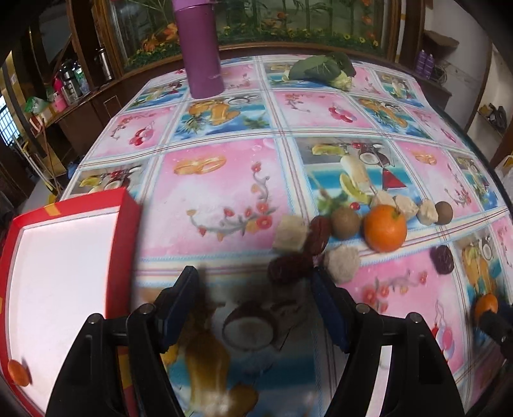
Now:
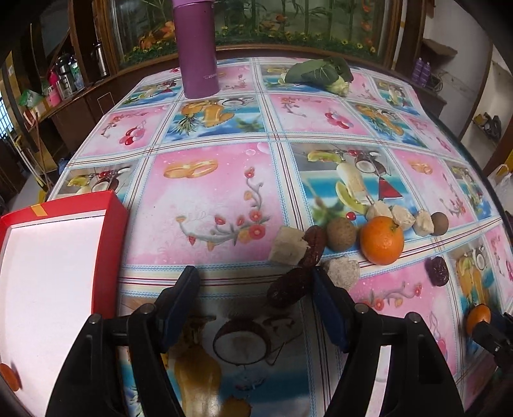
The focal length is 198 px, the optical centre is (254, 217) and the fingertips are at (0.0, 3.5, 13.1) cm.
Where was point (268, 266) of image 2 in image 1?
[275, 254]
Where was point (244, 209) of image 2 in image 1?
[251, 201]
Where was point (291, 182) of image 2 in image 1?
[297, 175]
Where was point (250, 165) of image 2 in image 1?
[257, 160]
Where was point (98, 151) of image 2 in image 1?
[108, 152]
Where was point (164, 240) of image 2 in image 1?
[176, 233]
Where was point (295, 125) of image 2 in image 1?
[299, 121]
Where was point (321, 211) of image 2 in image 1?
[326, 202]
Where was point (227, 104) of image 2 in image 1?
[233, 103]
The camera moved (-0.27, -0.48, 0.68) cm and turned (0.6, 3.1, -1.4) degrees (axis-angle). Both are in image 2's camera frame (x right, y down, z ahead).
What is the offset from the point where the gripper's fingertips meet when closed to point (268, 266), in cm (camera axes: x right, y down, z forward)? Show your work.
Same point in image 1: (275, 254)
Lens distortion: small
With the camera's turn undone = (275, 254) rotated by (-0.6, -3.1, 1.4) degrees = (263, 256)
Disparity in y = 256 - 266 = -10 px
Pixels from centre = 256 - 217 = 39 px
Depth = (focal length · move down - pixels from centre · move ahead) / disparity = (198 · (-0.48) - 39 · 0.68) / (-10) = (-95.04 - 26.52) / (-10) = -121.56 / (-10) = 12.2 cm
Right of the camera = (x - centre x) · depth / focal length = (268 - 254) · 12.2 / 198 = 0.9 cm
Down from the camera = (y - centre y) · depth / focal length = (266 - 217) · 12.2 / 198 = 3.0 cm
Offset = (right, down, depth) - fingertips = (0.9, 3.0, 12.2) - (0.0, 3.5, 13.1) = (0.9, -0.5, -0.9) cm
Between the fingers? yes
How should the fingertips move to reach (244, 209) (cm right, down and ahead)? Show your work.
Same point in image 1: (251, 201)
Lens distortion: small
With the camera's turn undone = (251, 201) rotated by (-0.6, -3.1, 1.4) degrees = (241, 203)
Disparity in y = 203 - 209 = -6 px, too small to triangulate
Depth by eye ≈ 15.2 cm
Right of the camera = (x - centre x) · depth / focal length = (244 - 254) · 15.2 / 198 = -0.8 cm
Down from the camera = (y - centre y) · depth / focal length = (209 - 217) · 15.2 / 198 = -0.6 cm
Offset = (right, down, depth) - fingertips = (-0.8, -0.6, 15.2) - (0.0, 3.5, 13.1) = (-0.8, -4.1, 2.1) cm
Between the fingers? no
